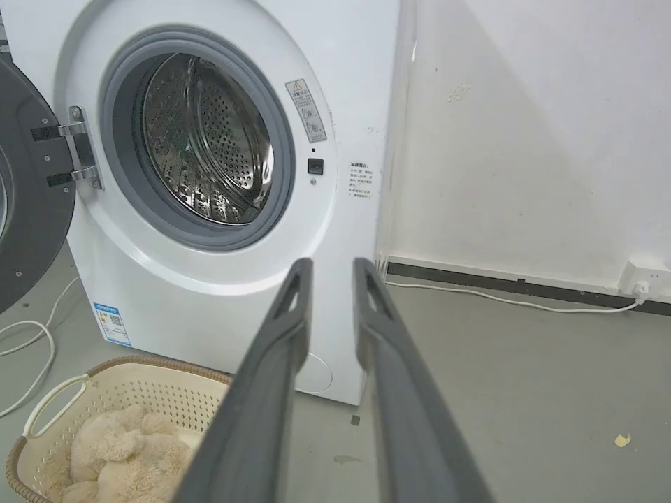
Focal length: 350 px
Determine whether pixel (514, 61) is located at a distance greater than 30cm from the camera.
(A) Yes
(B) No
(A) Yes
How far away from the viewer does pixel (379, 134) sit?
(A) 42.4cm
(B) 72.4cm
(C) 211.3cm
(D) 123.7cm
(A) 42.4cm
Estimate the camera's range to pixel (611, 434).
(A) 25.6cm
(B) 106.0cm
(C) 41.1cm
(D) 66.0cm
(D) 66.0cm
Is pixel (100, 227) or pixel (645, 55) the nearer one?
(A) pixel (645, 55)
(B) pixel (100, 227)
(B) pixel (100, 227)
